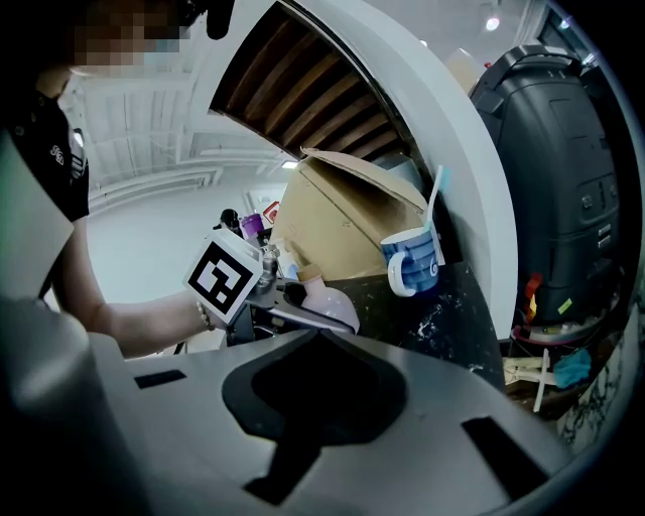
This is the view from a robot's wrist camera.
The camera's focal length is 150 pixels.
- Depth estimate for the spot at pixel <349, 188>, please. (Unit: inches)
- I'd say 12.7 inches.
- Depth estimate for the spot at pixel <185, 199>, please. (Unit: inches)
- I'd say 74.1 inches.
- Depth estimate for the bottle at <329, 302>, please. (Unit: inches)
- I'd say 7.4 inches.
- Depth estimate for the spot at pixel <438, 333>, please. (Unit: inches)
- I'd say 5.0 inches.
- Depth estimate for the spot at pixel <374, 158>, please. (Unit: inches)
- I'd say 81.9 inches.
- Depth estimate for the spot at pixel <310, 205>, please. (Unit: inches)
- I'd say 13.4 inches.
